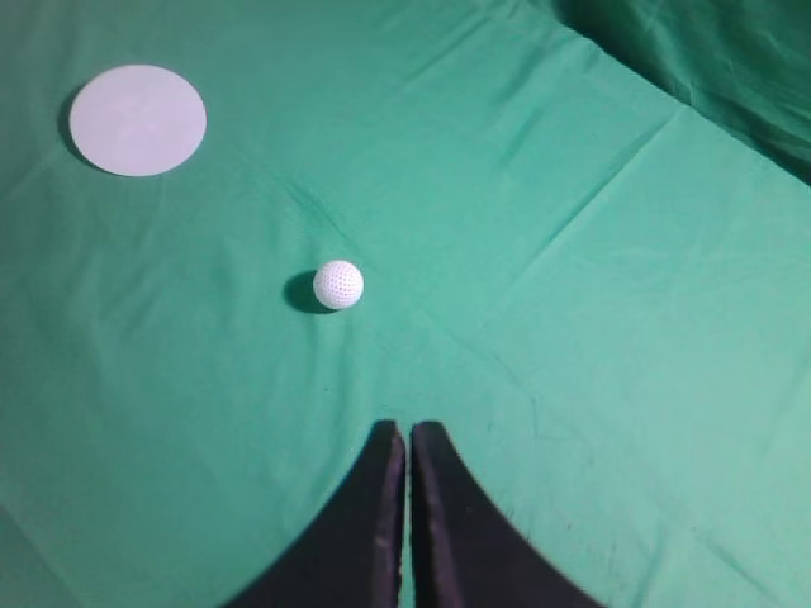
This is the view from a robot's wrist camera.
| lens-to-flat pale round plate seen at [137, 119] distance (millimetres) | 609 |
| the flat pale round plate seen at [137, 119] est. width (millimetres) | 129 |
